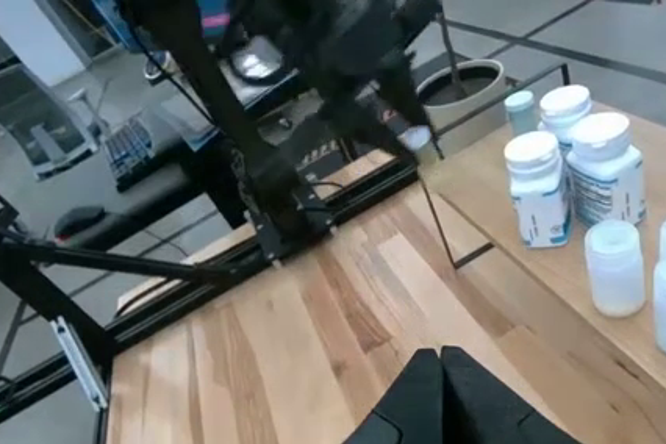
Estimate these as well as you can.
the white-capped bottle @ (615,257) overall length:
6.5 centimetres
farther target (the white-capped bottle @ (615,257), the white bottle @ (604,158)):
the white bottle
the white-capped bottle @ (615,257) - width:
3.4 centimetres
